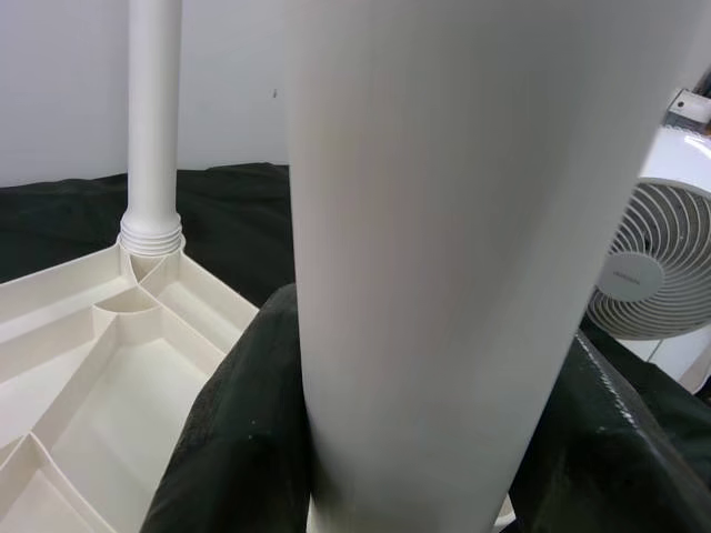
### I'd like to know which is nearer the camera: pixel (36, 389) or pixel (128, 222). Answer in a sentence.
Between pixel (36, 389) and pixel (128, 222), the lens is nearest to pixel (36, 389).

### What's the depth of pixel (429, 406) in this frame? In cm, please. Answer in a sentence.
Relative to the camera, pixel (429, 406) sits at a depth of 5.3 cm.

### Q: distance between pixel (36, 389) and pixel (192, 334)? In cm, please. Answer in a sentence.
A string stretched from pixel (36, 389) to pixel (192, 334) would measure 10.4 cm.

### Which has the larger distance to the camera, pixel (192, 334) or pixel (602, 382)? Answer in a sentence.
Between pixel (192, 334) and pixel (602, 382), the object deeper in the scene is pixel (192, 334).

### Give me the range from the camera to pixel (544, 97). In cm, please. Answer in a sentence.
From the look of it, pixel (544, 97) is 4.3 cm from the camera.

